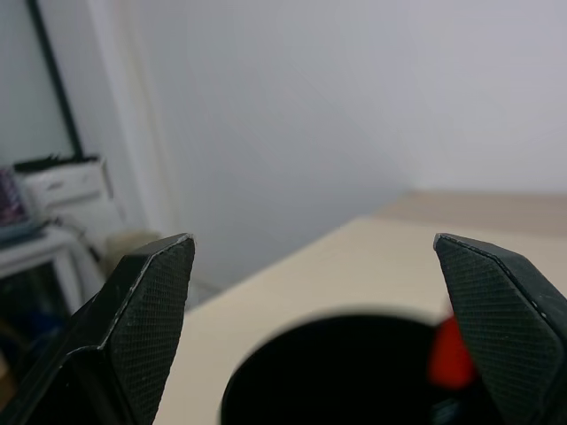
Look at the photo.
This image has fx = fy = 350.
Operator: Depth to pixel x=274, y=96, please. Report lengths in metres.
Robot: Maybe 0.870 m.
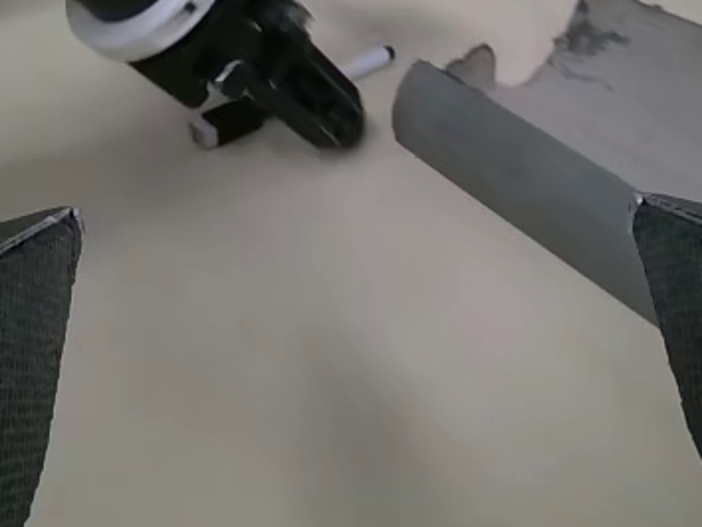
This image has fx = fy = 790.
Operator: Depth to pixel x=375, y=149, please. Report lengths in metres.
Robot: Maybe 0.306 m.
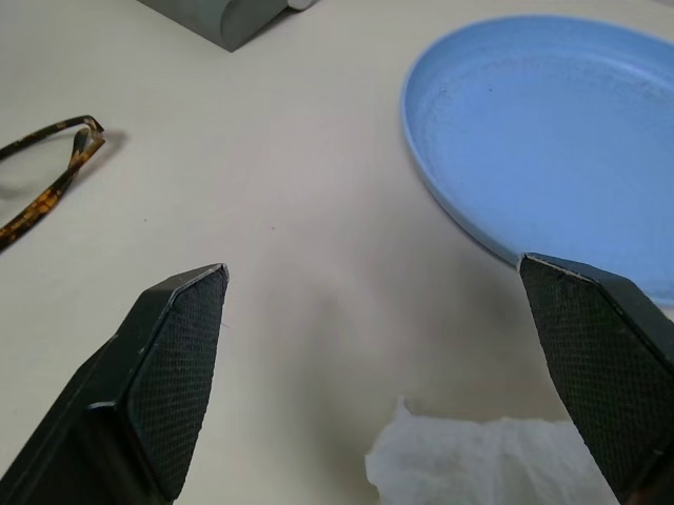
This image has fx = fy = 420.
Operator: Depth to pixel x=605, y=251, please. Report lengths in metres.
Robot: Maybe 0.179 m.
